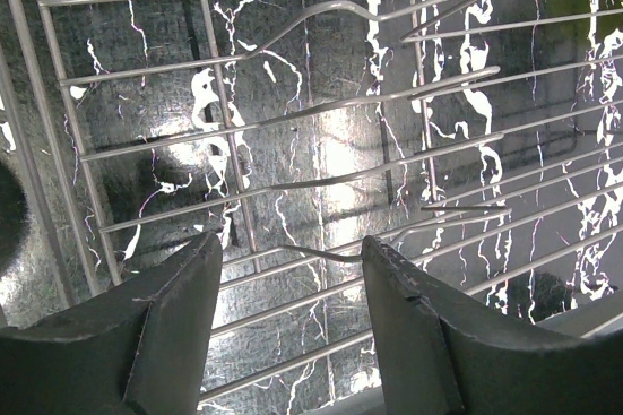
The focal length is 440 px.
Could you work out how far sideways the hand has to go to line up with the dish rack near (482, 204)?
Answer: I'd say 12.6 cm right.
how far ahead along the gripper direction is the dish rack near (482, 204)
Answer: Roughly 10.4 cm.
